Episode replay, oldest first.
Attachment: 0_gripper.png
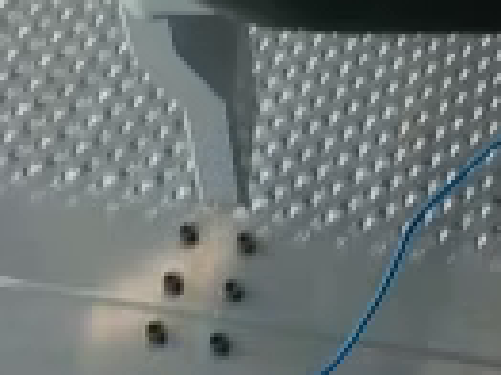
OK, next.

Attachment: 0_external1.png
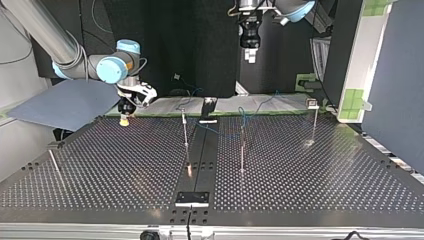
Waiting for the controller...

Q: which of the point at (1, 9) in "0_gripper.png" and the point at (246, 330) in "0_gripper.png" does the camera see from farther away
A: point at (1, 9) in "0_gripper.png"
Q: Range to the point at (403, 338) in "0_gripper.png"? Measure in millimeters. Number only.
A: 560
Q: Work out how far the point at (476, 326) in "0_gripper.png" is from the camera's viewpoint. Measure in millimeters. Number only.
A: 563
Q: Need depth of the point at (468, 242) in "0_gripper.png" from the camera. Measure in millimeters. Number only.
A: 595
